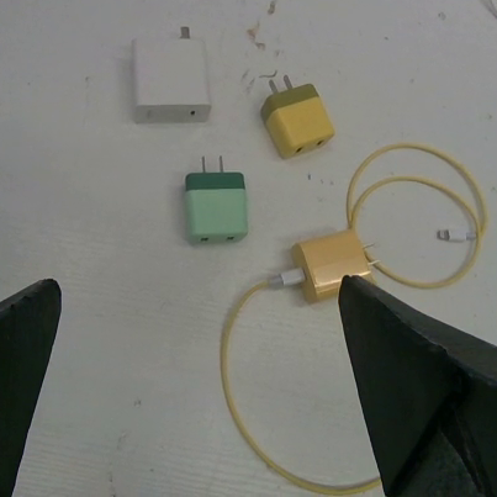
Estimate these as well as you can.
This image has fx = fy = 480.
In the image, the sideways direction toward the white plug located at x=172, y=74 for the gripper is left.
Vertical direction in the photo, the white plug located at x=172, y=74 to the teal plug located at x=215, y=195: down.
